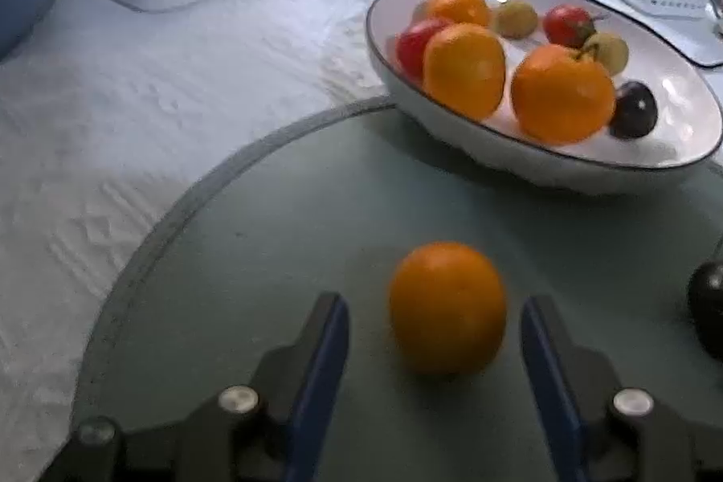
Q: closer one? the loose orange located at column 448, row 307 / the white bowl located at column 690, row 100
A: The loose orange.
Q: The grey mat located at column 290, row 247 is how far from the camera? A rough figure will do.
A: Estimated at 15cm.
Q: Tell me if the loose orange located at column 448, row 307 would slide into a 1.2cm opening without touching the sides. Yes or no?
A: No
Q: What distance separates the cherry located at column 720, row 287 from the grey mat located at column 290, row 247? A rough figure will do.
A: It comes to 14cm.
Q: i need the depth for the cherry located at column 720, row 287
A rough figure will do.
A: Its depth is about 15cm.
